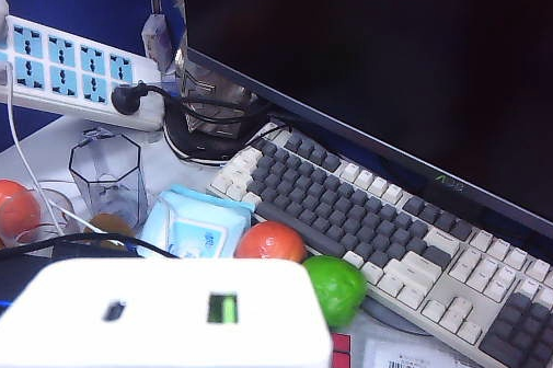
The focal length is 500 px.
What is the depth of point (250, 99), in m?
0.652
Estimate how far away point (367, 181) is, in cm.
60.7
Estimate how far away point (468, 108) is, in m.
0.376
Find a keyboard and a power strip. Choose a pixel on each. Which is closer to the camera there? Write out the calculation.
Keyboard: pixel (472, 289), depth ≈ 53.0 cm
Power strip: pixel (66, 72), depth ≈ 62.3 cm
Compare the depths: 53.0 < 62.3
Closer to the camera: keyboard
